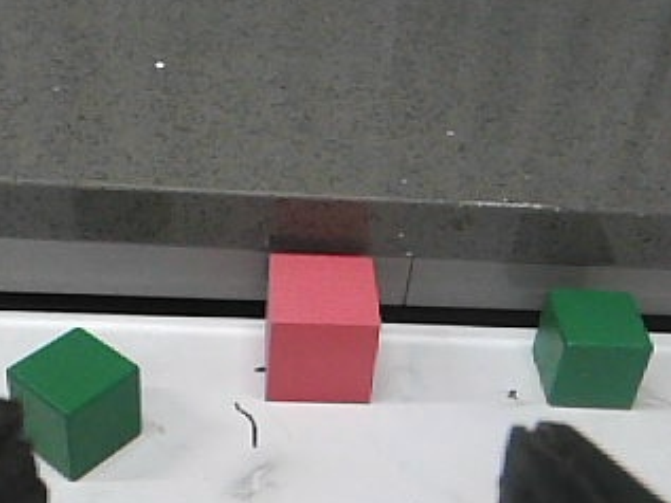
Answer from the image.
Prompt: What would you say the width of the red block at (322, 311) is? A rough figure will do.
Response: Close to 6 cm.

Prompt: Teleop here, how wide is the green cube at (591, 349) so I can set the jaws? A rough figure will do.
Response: Around 7 cm, I'd say.

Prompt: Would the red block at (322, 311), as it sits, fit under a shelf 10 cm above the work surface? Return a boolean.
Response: True

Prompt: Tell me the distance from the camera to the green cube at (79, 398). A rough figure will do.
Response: Somewhere near 51 cm.

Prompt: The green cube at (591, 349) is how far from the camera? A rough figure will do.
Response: Roughly 57 cm.

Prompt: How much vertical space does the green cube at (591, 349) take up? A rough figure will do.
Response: It's 5 cm tall.

